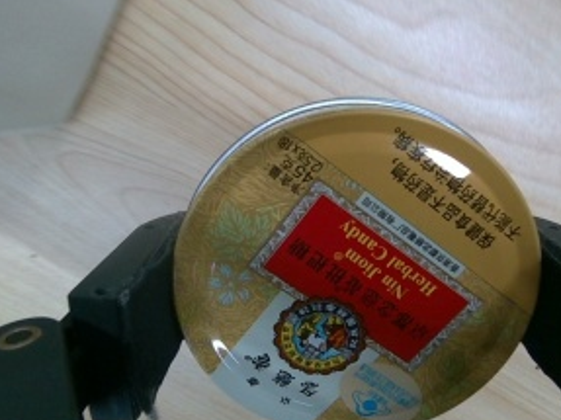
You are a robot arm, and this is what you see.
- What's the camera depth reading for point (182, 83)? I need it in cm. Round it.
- 17 cm
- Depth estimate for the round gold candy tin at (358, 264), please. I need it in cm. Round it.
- 7 cm
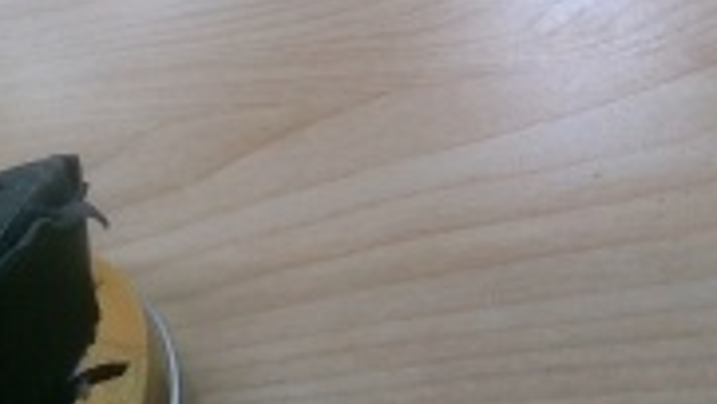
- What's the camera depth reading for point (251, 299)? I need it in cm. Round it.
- 16 cm
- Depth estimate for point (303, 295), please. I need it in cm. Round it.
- 16 cm
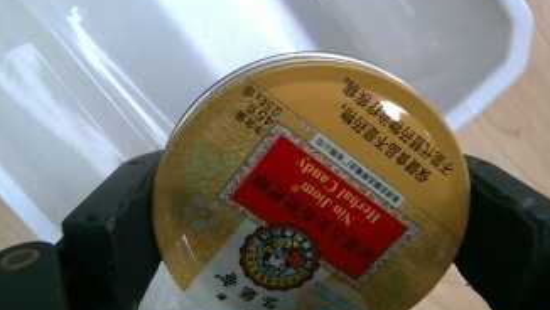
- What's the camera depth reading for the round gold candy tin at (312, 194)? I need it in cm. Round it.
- 8 cm
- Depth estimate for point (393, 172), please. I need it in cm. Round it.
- 7 cm
